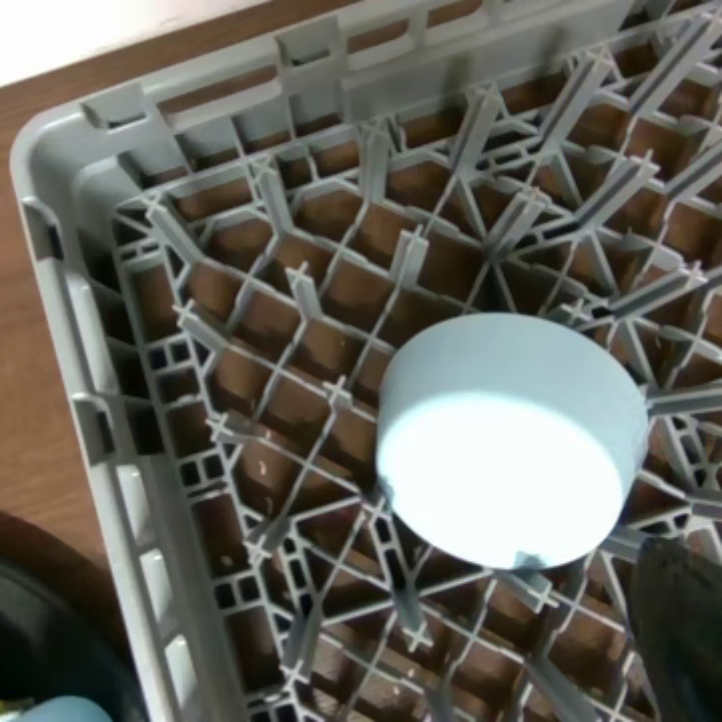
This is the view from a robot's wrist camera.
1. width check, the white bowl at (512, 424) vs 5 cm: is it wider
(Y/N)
Y
